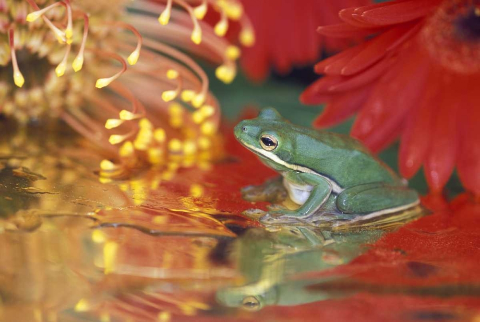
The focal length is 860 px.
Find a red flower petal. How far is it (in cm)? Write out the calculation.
Location: (443, 136)
Endpoints: (435, 192), (450, 75)
Apparent size = sqrt((450 - 435)^2 + (192 - 75)^2) = 118 px
True size: about 3.3 cm
Distance = focal length * true size / apparent size = 860 * 3.3 / 118 = 24.1 cm
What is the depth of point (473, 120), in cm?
23.9
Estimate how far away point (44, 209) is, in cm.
19.5
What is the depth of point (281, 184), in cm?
22.9
